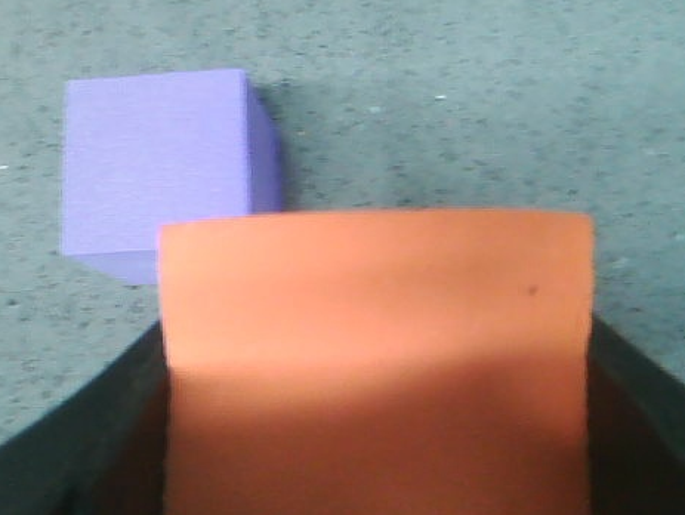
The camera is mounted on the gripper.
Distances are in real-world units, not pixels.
- Euclidean distance the point at <339, 327> to the point at <159, 406>: 2.5 centimeters.
- the point at <159, 406> distance to camera: 9.6 centimeters.
- depth of the point at <234, 317>: 9.9 centimeters.
- real distance the point at <533, 135> to the point at <39, 468>: 24.9 centimeters.
- the point at <654, 111> or the point at <39, 468> nearer camera: The point at <39, 468>.
- farther target (the point at <533, 135>, the point at <420, 398>): The point at <533, 135>.
